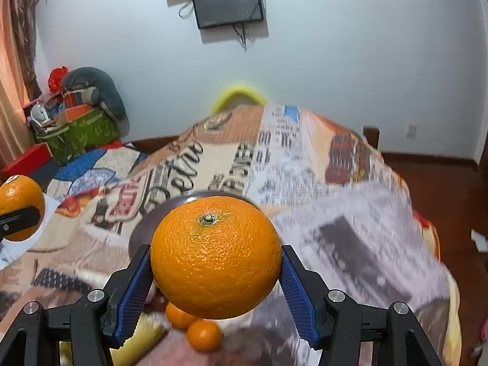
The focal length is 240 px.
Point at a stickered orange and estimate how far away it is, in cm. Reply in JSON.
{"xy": [215, 248], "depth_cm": 9.3}
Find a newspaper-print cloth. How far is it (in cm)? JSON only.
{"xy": [329, 195], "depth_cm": 36.7}
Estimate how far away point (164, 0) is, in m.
1.12
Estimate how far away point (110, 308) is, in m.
0.07
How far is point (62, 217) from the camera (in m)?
0.45
